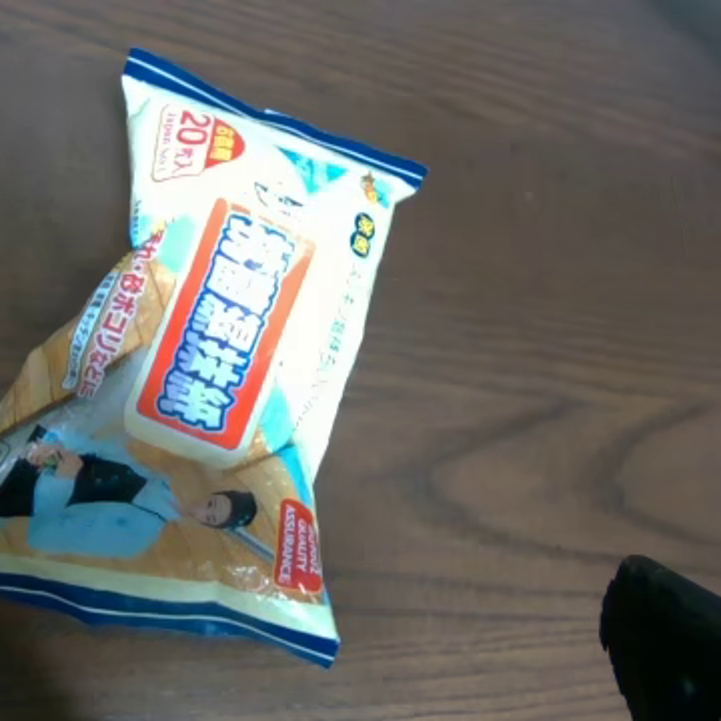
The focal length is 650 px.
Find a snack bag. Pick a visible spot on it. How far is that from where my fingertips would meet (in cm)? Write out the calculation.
Where the fingertips would meet: pixel (285, 591), depth ≈ 9.5 cm
Snack bag: pixel (123, 503), depth ≈ 20.3 cm
Ahead = object depth − fingertip depth = 20.3 − 9.5 = 10.8 cm
Right of the fingertips ≈ -5.2 cm
Down from the fingertips ≈ 1.1 cm
Straight-line distance = √(ahead² + right² + down²) = √(10.8² + (-5.2)² + 1.1²) = 12.0 cm
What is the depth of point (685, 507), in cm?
30.7
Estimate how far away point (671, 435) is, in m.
0.32
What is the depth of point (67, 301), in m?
0.26
